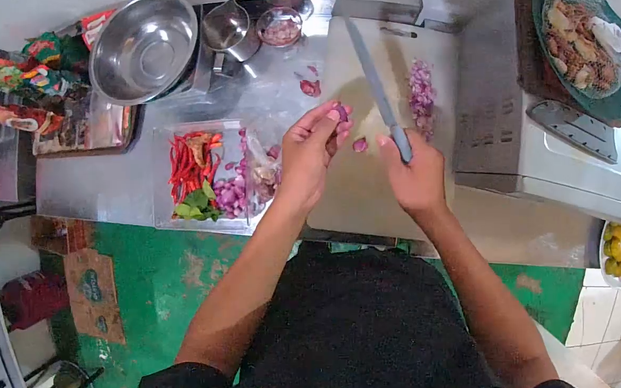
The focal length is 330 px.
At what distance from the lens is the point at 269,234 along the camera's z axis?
403mm

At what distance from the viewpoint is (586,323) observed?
138.1 centimetres

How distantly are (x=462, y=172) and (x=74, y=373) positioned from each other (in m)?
2.387

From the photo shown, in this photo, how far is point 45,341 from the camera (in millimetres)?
1517

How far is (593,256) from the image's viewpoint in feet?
1.994

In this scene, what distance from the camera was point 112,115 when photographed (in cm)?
64.4

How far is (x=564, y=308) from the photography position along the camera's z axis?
52.36 inches

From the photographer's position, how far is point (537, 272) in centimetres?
129.7

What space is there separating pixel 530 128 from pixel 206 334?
1.589ft

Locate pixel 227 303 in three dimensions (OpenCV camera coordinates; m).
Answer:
(-0.103, 0.132, 0.375)

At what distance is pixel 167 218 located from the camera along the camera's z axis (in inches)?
25.14

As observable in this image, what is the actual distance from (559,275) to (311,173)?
1.626m

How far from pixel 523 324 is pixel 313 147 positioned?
1.155 feet

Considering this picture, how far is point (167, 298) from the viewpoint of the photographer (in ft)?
4.956

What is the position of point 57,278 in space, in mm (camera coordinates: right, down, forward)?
(-1633, 473, 1577)

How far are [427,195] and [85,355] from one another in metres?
2.208

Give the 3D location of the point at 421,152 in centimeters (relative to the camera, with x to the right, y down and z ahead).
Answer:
(14.3, -5.6, 40.6)
